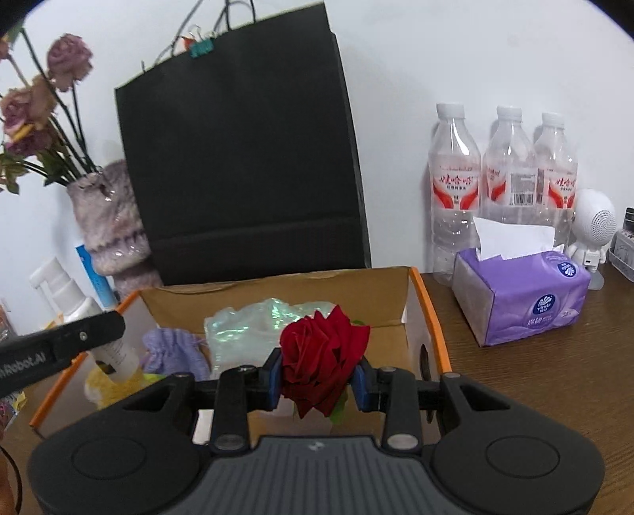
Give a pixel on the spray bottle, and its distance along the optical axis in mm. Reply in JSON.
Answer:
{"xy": [79, 305], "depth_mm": 138}

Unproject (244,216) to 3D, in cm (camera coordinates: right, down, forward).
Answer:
(-7.0, -6.8, 27.5)

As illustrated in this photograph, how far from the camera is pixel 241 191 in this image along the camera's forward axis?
26.2 cm

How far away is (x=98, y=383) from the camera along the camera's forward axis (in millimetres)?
179

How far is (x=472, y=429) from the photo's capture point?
0.056 metres

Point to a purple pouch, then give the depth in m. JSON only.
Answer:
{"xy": [174, 347], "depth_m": 0.288}

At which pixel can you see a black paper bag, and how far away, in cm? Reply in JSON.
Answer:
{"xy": [246, 159], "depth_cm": 24.5}

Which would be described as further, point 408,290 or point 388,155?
point 388,155

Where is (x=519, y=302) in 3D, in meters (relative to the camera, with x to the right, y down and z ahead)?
(0.184, 0.015, 0.223)

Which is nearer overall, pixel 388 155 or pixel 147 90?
pixel 147 90

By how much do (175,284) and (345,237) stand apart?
8.54 inches

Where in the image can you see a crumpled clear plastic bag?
[254, 325]

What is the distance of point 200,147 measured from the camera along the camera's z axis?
0.245 meters

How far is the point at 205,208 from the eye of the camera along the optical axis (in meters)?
0.278

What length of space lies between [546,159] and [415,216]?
0.198 metres

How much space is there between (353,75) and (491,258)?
10.30 inches

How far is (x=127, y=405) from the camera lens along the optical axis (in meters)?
0.064

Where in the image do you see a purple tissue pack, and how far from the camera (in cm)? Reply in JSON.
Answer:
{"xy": [523, 293], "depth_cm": 21.9}

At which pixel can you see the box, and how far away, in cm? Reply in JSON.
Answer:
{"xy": [430, 317], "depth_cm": 20.1}

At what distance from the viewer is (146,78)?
0.213 metres

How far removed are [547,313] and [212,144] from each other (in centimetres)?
36.6

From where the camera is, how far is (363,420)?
0.217 meters
